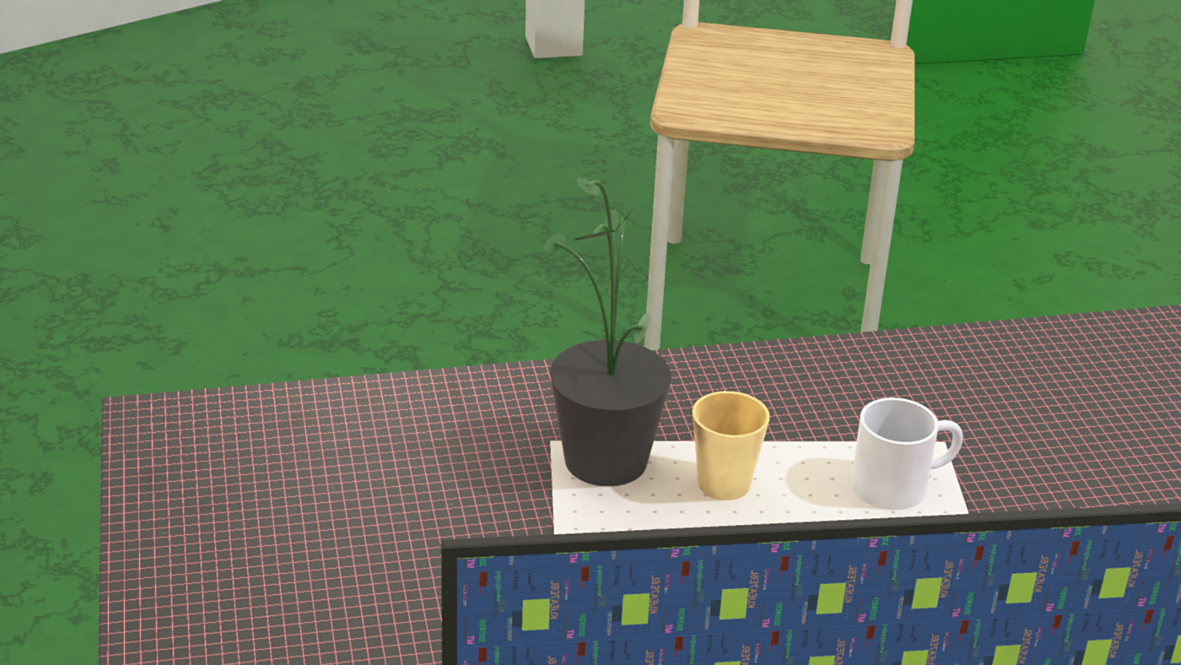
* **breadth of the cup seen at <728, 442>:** 0.07 m
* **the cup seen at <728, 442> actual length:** 0.11 m
